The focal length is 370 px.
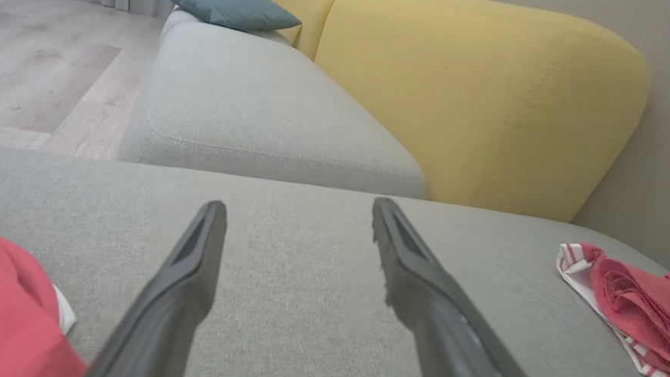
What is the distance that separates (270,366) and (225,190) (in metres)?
0.211

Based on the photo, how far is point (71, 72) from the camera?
148.8cm

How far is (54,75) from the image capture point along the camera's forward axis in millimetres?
1388

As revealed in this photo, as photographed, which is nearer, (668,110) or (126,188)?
(126,188)

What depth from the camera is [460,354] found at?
0.064 meters

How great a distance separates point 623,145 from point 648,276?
47.1 centimetres

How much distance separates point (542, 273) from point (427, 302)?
0.415 meters

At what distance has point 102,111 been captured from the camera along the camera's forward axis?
1273mm

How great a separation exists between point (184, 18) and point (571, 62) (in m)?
1.426

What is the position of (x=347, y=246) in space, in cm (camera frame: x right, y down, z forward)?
(1.1, 5.4, 35.1)

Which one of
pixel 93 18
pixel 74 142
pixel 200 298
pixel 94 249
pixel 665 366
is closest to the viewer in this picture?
pixel 200 298

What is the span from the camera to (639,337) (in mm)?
343

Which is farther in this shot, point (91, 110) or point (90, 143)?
point (91, 110)

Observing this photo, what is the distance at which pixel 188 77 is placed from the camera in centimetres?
73.4

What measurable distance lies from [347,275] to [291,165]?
1.069 ft

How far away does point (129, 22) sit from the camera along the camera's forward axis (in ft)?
8.746

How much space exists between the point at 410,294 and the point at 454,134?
0.728 metres

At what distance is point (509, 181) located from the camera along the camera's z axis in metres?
0.715

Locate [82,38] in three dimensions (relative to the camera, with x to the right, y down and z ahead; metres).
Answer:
(-1.445, -0.863, 1.951)

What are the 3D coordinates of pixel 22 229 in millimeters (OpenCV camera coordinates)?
(-226, 30, 244)

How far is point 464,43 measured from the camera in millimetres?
782

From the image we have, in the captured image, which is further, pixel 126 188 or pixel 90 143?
pixel 90 143

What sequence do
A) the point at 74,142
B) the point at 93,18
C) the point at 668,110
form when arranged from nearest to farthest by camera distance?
the point at 668,110 → the point at 74,142 → the point at 93,18
